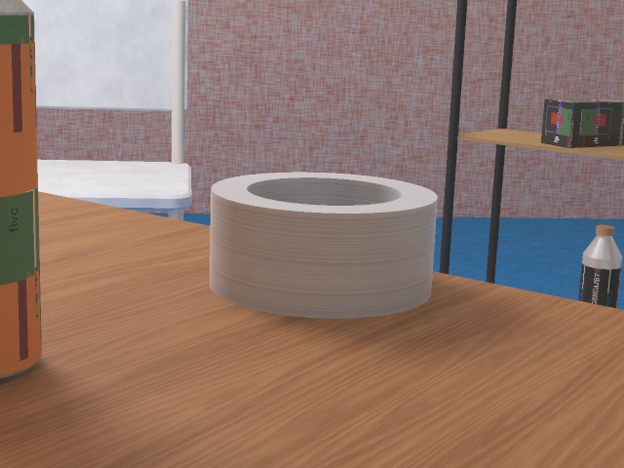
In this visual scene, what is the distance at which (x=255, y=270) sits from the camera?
0.456 meters

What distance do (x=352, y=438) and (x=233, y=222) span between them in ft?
0.525

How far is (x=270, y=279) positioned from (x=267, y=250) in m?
0.013

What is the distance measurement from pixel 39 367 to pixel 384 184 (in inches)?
8.30

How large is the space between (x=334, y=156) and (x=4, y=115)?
3.707 metres

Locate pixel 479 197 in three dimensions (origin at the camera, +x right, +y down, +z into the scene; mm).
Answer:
(685, -150, 4139)

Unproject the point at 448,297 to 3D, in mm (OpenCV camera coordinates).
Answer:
(67, 31, 491)

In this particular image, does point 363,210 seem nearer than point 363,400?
No

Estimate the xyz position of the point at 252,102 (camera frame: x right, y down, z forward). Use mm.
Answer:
(-234, -512, 3944)

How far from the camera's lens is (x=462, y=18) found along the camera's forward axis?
5.542 ft

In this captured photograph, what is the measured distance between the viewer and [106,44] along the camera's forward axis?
2.216 m

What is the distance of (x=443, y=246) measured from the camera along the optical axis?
1.777 m

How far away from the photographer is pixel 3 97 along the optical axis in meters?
0.336

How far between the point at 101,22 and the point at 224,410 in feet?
6.495

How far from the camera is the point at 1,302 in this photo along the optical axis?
1.147 ft

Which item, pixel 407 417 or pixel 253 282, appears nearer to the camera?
pixel 407 417

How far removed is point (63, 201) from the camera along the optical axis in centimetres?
68.9

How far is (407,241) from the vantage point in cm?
45.9

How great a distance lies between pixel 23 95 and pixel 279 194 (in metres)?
0.200

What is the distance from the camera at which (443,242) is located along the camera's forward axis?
1776 mm
